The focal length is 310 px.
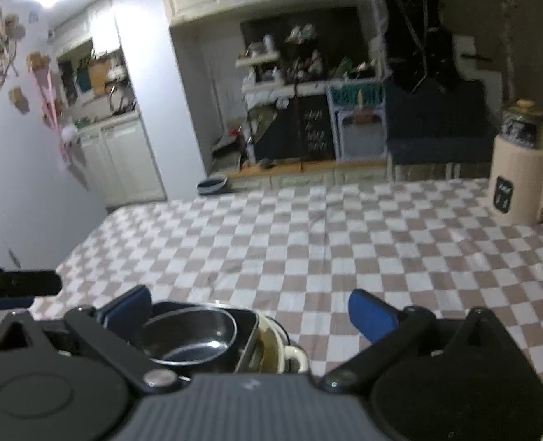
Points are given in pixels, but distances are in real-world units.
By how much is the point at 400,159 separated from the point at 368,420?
76.24 inches

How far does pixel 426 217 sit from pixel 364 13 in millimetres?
2065

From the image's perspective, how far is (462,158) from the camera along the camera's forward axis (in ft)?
5.404

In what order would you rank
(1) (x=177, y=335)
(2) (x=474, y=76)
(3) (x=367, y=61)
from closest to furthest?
(1) (x=177, y=335) → (2) (x=474, y=76) → (3) (x=367, y=61)

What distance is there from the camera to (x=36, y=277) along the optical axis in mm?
188

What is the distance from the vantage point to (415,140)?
191.6cm

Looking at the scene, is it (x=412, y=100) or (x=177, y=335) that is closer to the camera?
(x=177, y=335)

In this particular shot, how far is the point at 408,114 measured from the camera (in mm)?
1868

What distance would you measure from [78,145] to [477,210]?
5.166 feet

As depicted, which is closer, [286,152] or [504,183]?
[504,183]

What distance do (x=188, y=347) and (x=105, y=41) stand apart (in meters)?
2.686

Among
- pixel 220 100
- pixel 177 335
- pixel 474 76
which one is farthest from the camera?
pixel 220 100

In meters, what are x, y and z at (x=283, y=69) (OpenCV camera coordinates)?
(0.106, -1.122, 2.092)

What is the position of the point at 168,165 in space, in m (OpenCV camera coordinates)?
(-0.879, -0.470, 2.502)

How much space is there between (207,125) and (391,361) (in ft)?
8.609

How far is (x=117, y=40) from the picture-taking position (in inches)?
77.55

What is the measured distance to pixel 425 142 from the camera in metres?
1.872

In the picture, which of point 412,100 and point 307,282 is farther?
point 412,100

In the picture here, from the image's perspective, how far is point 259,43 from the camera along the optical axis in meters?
2.025

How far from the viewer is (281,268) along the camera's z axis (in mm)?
539

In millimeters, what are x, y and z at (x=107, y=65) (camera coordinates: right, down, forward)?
(-1625, -1571, 2473)

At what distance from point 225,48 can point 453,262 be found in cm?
251.1

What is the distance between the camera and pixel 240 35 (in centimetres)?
222.7
